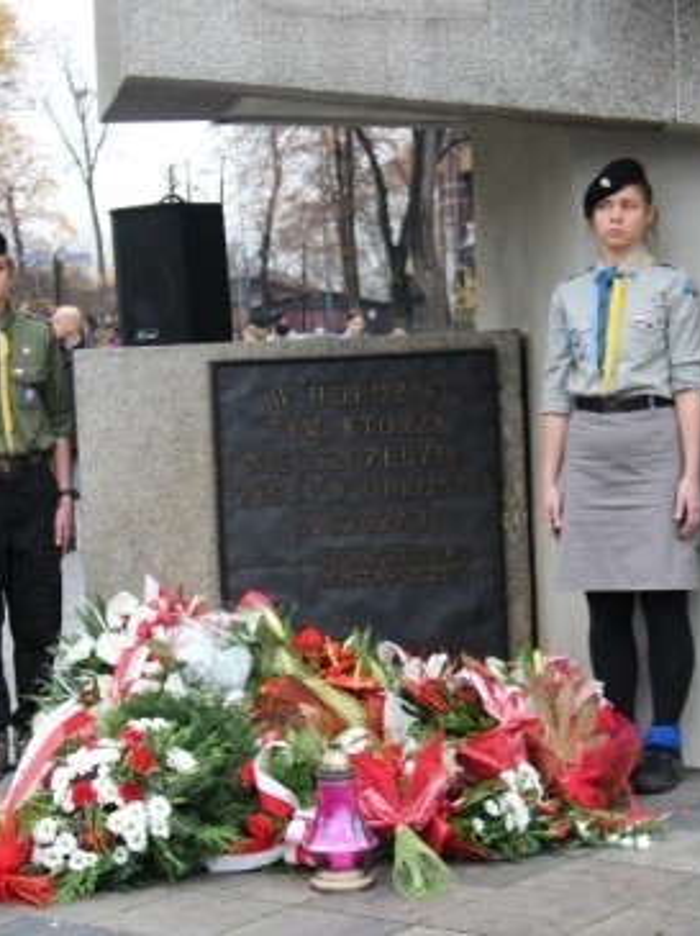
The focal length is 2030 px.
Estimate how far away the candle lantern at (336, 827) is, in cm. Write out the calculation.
Edges: (341, 747), (340, 892)
True span ≈ 38.7 cm
Span in the image = sqrt((341 - 340)^2 + (892 - 747)^2) = 145 px
Depth = focal length * true span / span in the image = 2030 * 38.7 / 145 = 541.8 cm
